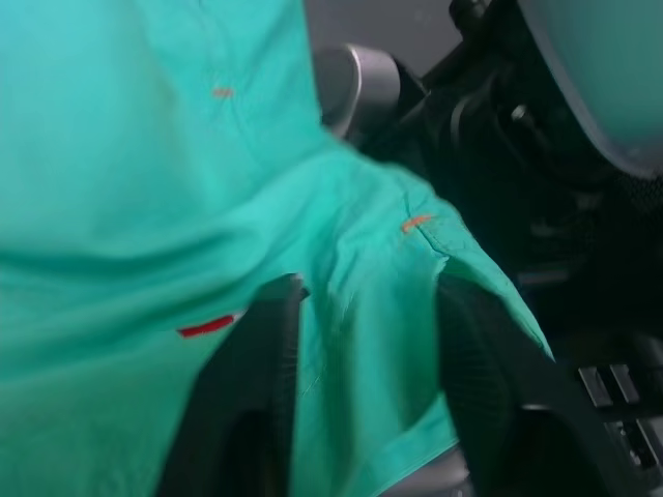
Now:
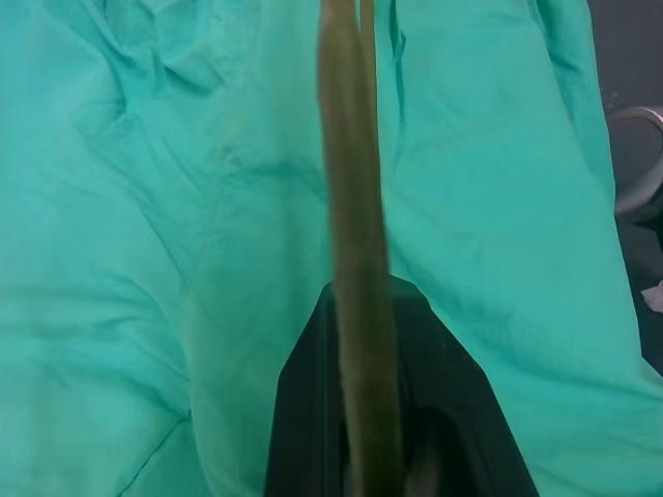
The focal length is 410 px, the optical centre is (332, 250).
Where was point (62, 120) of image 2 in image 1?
out of view
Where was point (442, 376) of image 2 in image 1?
on the gripper
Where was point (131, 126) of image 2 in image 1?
out of view
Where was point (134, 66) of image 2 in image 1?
out of view
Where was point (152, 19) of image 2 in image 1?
out of view
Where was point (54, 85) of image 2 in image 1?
out of view
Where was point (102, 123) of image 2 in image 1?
out of view
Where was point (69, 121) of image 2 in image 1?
out of view
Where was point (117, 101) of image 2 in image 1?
out of view
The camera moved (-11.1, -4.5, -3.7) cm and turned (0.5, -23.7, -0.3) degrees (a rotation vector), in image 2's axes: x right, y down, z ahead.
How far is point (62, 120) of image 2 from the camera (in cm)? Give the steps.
In image 1: out of view, so can't triangulate
Estimated depth ≈ 19.2 cm
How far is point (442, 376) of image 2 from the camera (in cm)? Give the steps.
In image 1: it moves with the camera, so can't triangulate
Estimated depth ≈ 6.5 cm
